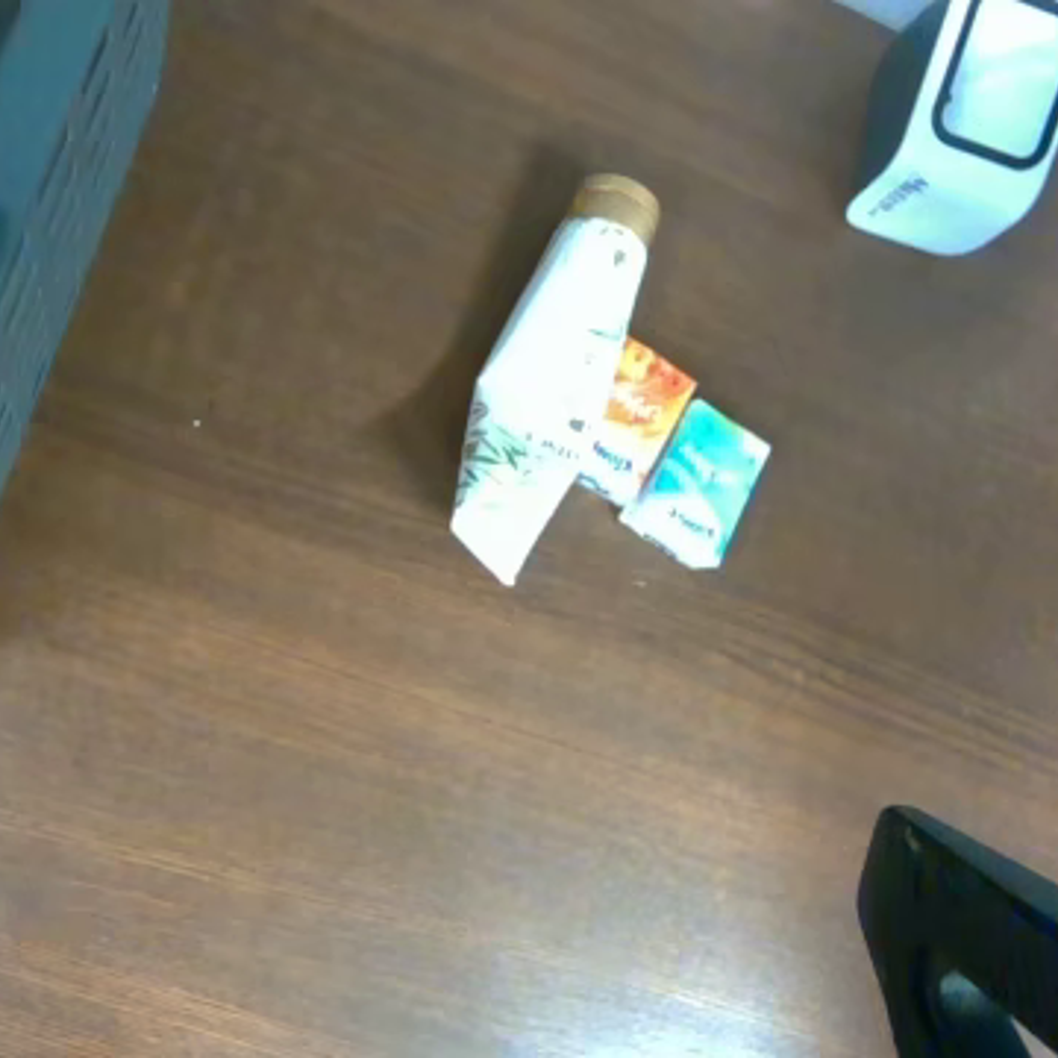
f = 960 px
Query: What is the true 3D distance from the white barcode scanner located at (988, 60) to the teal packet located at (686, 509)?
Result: The distance is about 29.9 cm.
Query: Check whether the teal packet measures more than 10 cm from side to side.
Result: no
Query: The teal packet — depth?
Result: 48.8 cm from the camera.
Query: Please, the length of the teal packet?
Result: I'd put the teal packet at 7.7 cm.
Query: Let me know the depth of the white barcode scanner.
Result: It's roughly 50.9 cm from the lens.
